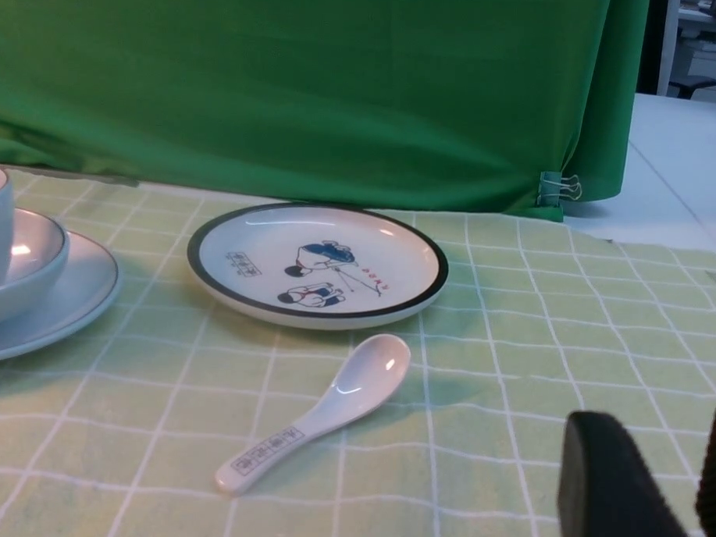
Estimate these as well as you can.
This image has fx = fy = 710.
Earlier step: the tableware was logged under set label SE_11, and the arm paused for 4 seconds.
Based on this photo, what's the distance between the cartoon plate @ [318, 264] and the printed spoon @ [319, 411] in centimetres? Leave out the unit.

17.7

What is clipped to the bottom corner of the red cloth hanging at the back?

The cloth is green, not red; a binder clip.

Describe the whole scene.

A white plate with a dark rim and cartoon figures sits on a pale green checked cloth, with a white spoon lying in front of it. More dishes, including a bowl on a plate, are partly visible at the left. A green cloth hangs behind the table, and dark, blurry shapes are at the lower right.

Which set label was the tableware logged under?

The tableware was logged under set label SE_11.

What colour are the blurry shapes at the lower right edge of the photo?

They are black.

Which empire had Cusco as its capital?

The Inca Empire

